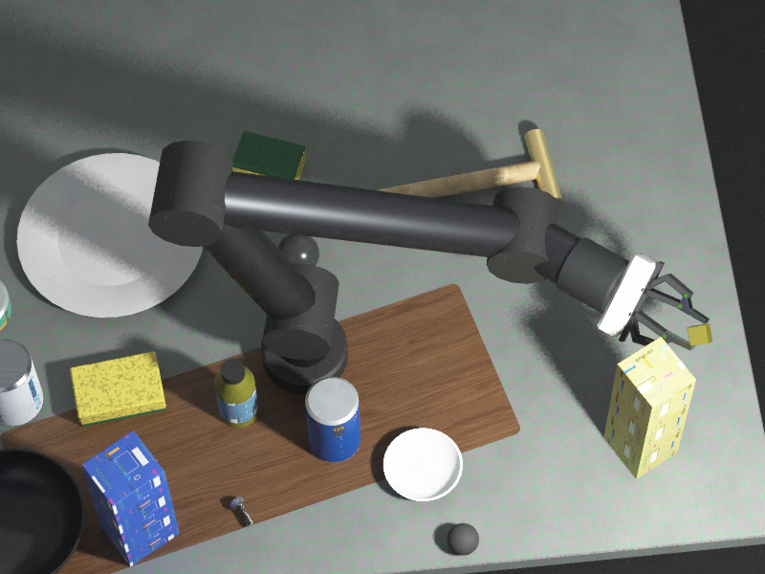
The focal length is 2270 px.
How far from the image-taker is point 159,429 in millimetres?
2910

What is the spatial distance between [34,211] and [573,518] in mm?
831

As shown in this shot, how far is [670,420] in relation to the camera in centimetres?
276.3

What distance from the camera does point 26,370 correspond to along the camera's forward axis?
282.9cm

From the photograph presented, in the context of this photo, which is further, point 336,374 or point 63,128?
point 63,128

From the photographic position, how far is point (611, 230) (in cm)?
304.0

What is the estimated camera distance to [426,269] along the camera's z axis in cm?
301.5

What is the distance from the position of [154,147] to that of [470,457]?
628mm

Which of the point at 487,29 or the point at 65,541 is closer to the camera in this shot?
the point at 65,541

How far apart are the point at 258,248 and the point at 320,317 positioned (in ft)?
0.528

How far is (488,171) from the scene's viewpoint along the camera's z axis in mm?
3056

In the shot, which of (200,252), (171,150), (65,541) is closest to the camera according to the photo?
(171,150)

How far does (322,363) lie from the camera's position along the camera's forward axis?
291.2 centimetres

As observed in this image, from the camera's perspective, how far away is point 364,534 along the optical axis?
2.840 metres

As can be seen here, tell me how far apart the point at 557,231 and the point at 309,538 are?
49.3cm

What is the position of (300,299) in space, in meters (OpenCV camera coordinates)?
(-0.100, 0.016, 2.781)

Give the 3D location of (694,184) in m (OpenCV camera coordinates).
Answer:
(0.422, -0.139, 3.072)

